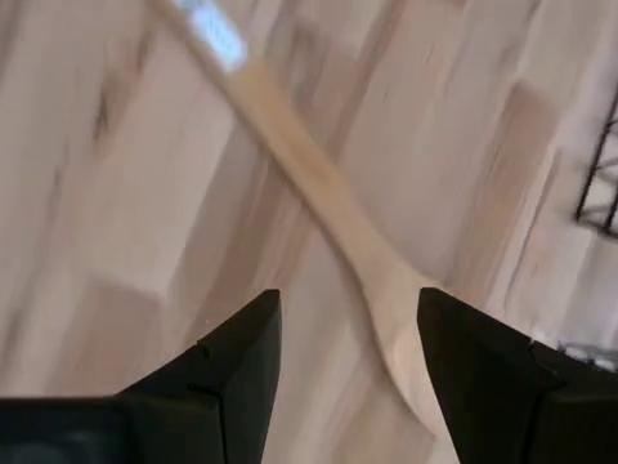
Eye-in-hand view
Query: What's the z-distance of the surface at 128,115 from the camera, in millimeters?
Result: 181 millimeters
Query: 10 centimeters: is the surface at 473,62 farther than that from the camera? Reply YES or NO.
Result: YES
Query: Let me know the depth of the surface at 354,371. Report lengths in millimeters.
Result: 215 millimeters
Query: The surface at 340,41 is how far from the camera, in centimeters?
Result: 20.3 centimeters
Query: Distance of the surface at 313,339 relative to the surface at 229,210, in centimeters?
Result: 7.6 centimeters
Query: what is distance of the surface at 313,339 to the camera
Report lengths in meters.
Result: 0.209 meters
